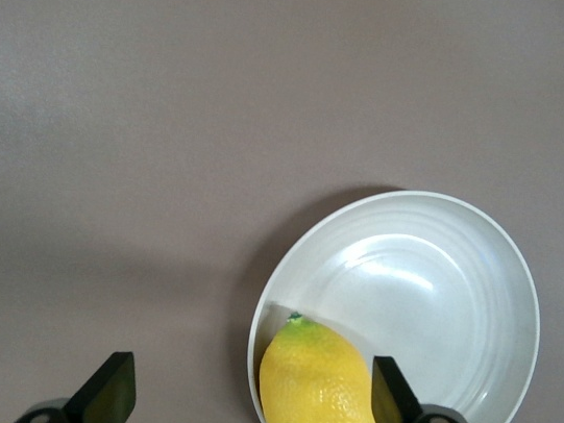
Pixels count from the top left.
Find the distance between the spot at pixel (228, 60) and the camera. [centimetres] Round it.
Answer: 24
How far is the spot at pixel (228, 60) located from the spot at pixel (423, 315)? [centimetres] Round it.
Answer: 20
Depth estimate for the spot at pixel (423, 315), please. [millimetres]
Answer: 268
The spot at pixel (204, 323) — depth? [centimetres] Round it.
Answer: 24
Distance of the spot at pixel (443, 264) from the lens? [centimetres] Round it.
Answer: 26
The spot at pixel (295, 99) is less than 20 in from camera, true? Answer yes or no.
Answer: Yes
